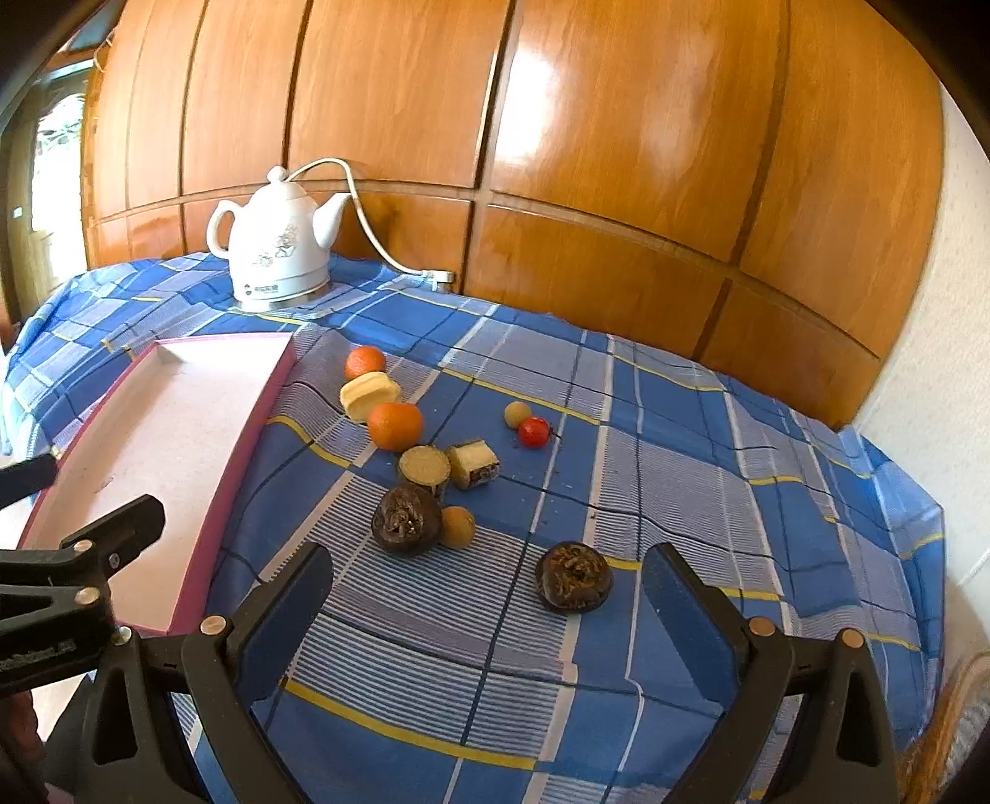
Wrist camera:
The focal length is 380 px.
From the image, the width of the orange at [393, 422] is estimated at 4.0 centimeters.
The 3D distance between the orange at [393, 422] and the dark wrinkled fruit at [572, 571] comes to 15.6 centimeters.
Between the dark wrinkled fruit at [572, 571] and the small yellow ball at [517, 411], the one closer to the camera is the dark wrinkled fruit.
The photo places the orange at [393, 422] at a depth of 26.5 centimeters.
